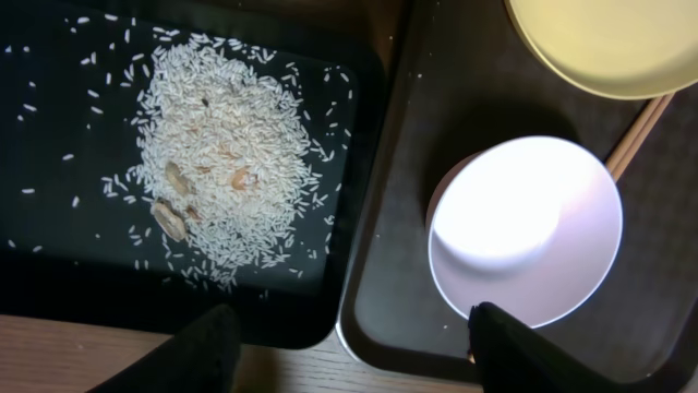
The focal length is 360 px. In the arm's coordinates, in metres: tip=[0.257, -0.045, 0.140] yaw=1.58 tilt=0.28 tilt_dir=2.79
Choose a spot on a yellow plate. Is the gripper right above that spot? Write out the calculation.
Yellow plate: pixel (616, 44)
Where the gripper would land: (328, 205)
Error right in the picture ~ 0.190 m
Error up in the picture ~ 0.108 m
Picture right, in the arm's axes = (cos(yaw), sin(yaw)) = (cos(1.58), sin(1.58)) = (-0.009, 1.000)
Picture up, in the arm's axes = (-sin(yaw), cos(yaw)) = (-1.000, -0.009)
Move = error right * picture right + error up * picture up = 0.190 * (-0.009, 1.000) + 0.108 * (-1.000, -0.009) = (-0.110, 0.189) m
New position = tip + move = (0.257, -0.045) + (-0.110, 0.189) = (0.147, 0.144) m
Distance to move = sqrt((-0.110)**2 + 0.189**2) = 0.219 m
Lined up (within 0.02 m)? 0.219 >= 0.02, so no
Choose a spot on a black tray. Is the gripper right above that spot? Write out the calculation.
Black tray: pixel (76, 283)
Where the gripper would land: (328, 205)
Error right in the picture ~ -0.167 m
Error up in the picture ~ -0.051 m
Picture right, in the arm's axes = (cos(yaw), sin(yaw)) = (cos(1.58), sin(1.58)) = (-0.009, 1.000)
Picture up, in the arm's axes = (-sin(yaw), cos(yaw)) = (-1.000, -0.009)
Move = error right * picture right + error up * picture up = -0.167 * (-0.009, 1.000) + (-0.051) * (-1.000, -0.009) = (0.053, -0.167) m
New position = tip + move = (0.257, -0.045) + (0.053, -0.167) = (0.310, -0.212) m
Distance to move = sqrt(0.053**2 + (-0.167)**2) = 0.175 m
Lined up (within 0.02 m)? 0.175 >= 0.02, so no
